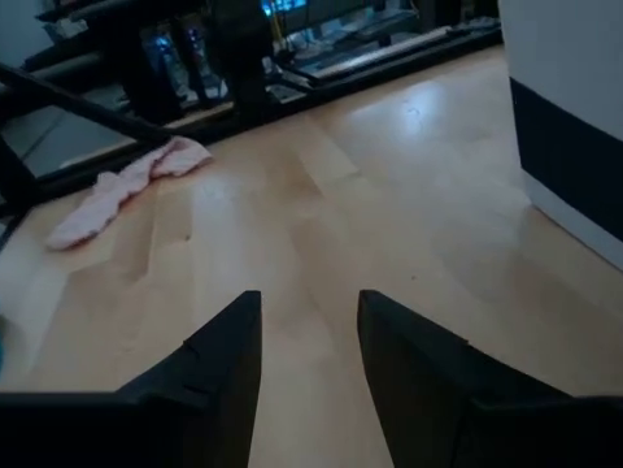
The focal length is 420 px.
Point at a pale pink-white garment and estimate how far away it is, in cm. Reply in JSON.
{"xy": [183, 155], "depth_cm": 55.1}
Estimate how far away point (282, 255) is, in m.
0.34
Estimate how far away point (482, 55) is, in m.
0.59
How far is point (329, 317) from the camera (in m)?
0.27
